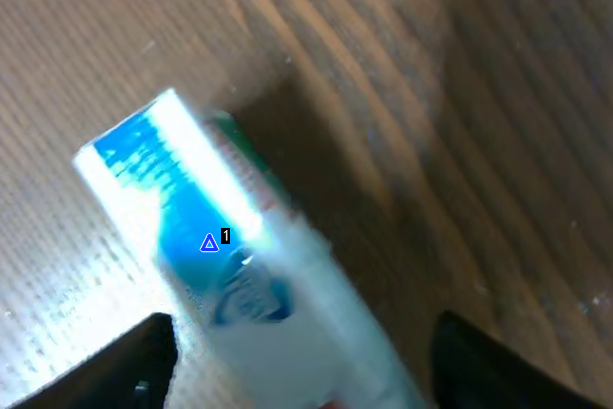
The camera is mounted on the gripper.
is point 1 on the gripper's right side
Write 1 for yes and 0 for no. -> 0
